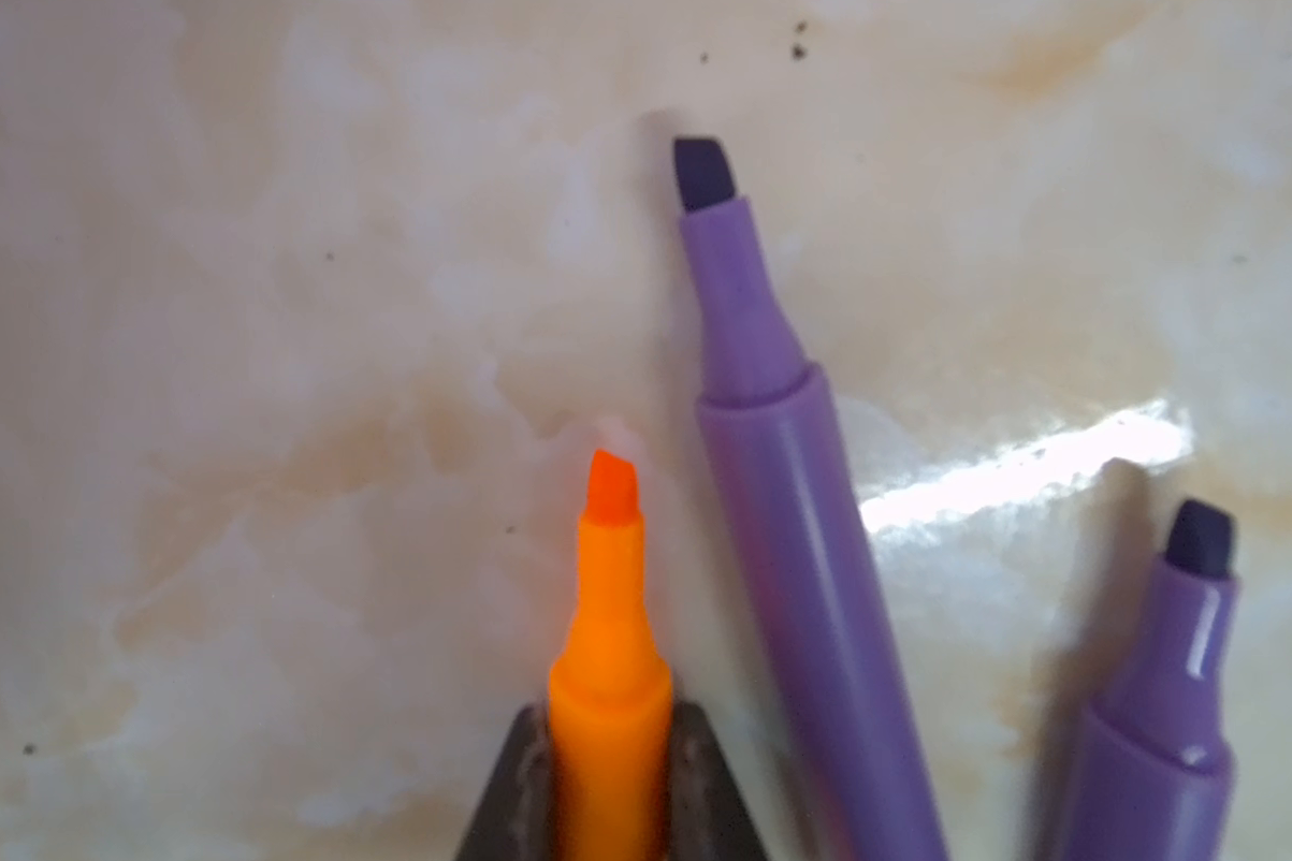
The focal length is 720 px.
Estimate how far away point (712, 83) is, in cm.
7.3
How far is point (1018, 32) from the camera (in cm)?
7.0
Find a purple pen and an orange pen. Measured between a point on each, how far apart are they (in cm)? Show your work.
Purple pen: pixel (765, 407), depth ≈ 7.1 cm
Orange pen: pixel (607, 680), depth ≈ 7.8 cm
Difference in the image plane ≈ 3.2 cm
Depth difference = 7.8 - 7.1 = 0.7 cm
Total distance = √(difference in the image plane² + depth difference²) = √(3.2² + 0.7²) = 3.3 cm
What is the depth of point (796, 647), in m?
0.074
